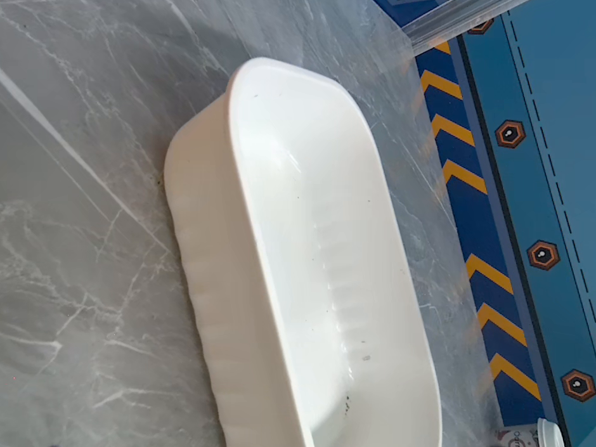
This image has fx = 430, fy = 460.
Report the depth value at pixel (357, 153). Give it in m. That's 0.314 m.
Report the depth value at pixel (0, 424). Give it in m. That's 0.143 m.
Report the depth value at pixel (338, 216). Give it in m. That's 0.331 m.
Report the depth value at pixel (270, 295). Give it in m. That's 0.176 m.
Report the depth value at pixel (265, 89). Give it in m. That's 0.236 m.
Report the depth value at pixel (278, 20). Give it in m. That's 0.379 m.
